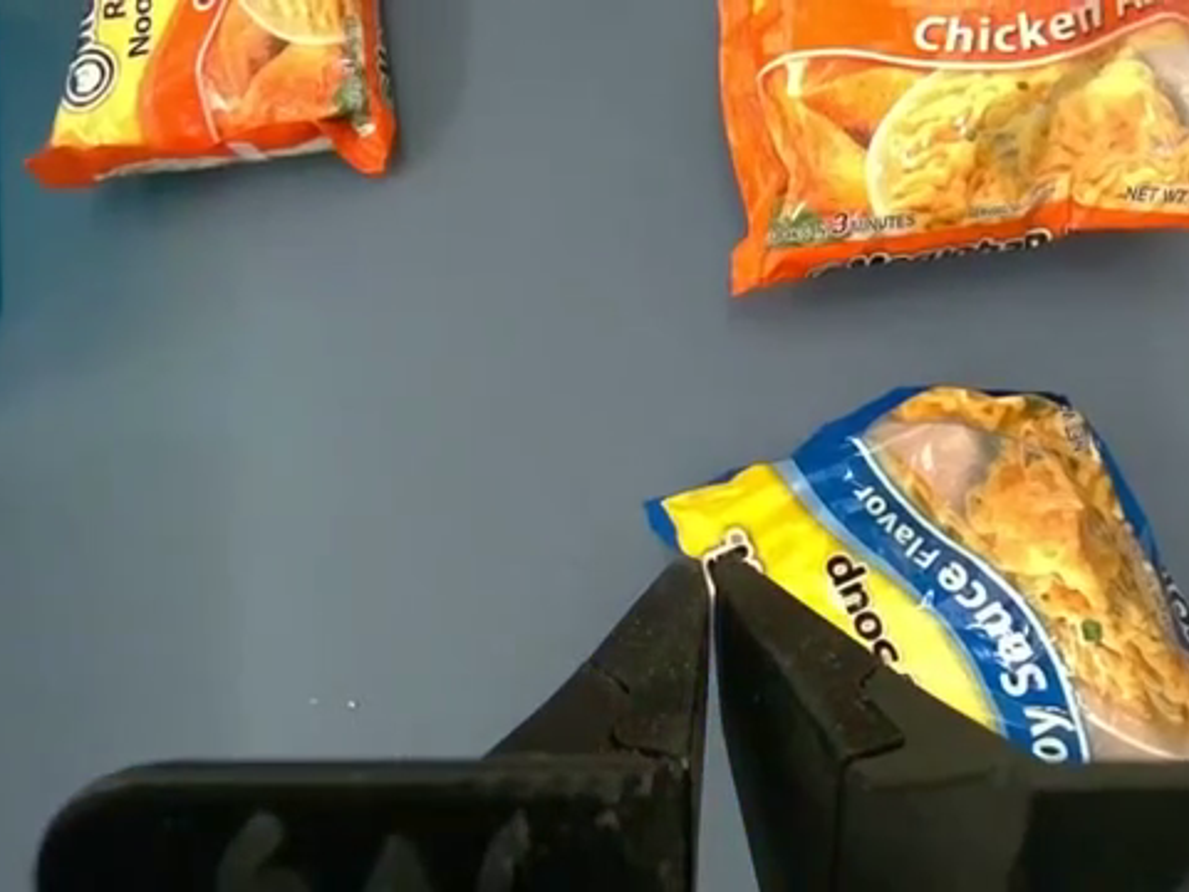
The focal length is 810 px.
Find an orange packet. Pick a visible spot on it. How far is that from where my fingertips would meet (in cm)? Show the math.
Where the fingertips would meet: at (710, 594), depth ≈ 11.0 cm
Orange packet: at (214, 83), depth ≈ 25.6 cm
Ahead = object depth - fingertip depth = 25.6 - 11.0 = 14.6 cm
Right of the fingertips ≈ -14.6 cm
Down from the fingertips ≈ -13.8 cm
Total distance = √(ahead² + right² + down²) = √(14.6² + (-14.6)² + (-13.8)²) = 24.8 cm
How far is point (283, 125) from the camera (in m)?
0.257
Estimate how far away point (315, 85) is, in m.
0.255
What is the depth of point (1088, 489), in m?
0.192
